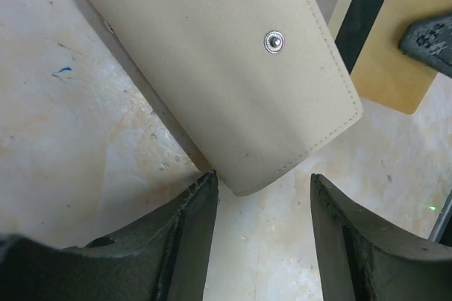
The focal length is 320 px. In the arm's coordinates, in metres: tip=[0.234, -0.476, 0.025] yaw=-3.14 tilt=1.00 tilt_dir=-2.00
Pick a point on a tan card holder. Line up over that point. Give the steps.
Tan card holder: at (261, 99)
Where the gripper would land: (261, 181)
Offset right in the image: about -0.010 m
Offset up in the image: about 0.036 m
Image right, in the arm's axes = (cos(yaw), sin(yaw)) = (cos(-3.14), sin(-3.14)) = (-1.000, -0.002)
Image up, in the arm's axes = (-sin(yaw), cos(yaw)) = (0.002, -1.000)
Move = offset right * image right + offset up * image up = -0.010 * (-1.000, -0.002) + 0.036 * (0.002, -1.000) = (0.010, -0.036) m
New position = tip + move = (0.234, -0.476) + (0.010, -0.036) = (0.244, -0.512) m
Distance to move = sqrt(0.010^2 + (-0.036)^2) = 0.037 m
Lined up already (within 0.02 m)? 0.037 >= 0.02, so no
